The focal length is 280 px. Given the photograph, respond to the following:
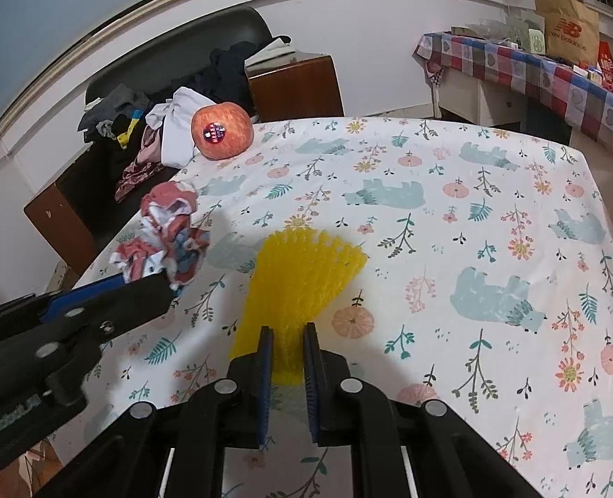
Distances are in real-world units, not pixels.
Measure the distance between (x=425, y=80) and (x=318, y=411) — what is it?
5.667 feet

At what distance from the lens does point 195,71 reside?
80.7 centimetres

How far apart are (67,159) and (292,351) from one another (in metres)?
1.524

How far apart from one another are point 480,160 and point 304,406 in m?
0.262

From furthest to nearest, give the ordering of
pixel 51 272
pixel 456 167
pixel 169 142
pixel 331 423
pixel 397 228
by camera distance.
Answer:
pixel 51 272
pixel 169 142
pixel 456 167
pixel 397 228
pixel 331 423

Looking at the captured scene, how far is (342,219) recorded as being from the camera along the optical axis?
0.686 feet

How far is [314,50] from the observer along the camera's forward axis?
107.5 cm

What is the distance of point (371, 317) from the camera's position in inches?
5.86

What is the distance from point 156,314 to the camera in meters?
0.106

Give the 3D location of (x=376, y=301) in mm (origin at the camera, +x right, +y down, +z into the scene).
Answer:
(41, 30, 155)

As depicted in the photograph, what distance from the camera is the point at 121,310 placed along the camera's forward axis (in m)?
0.086

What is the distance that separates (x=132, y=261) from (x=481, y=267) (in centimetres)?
20.0

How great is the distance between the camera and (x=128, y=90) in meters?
0.729

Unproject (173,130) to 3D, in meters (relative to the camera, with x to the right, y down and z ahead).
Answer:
(-0.338, -0.312, 0.611)

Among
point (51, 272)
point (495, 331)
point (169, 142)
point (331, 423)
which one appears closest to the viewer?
point (331, 423)

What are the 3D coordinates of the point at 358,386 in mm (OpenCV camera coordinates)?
(16, 41, 76)

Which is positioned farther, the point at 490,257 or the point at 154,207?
the point at 490,257

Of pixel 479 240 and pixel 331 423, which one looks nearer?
pixel 331 423

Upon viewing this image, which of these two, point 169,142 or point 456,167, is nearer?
point 456,167

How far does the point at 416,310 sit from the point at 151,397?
0.546 ft

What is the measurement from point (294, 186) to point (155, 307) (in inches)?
7.04

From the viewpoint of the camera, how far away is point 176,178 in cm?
32.8

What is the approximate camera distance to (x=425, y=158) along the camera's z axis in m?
0.244
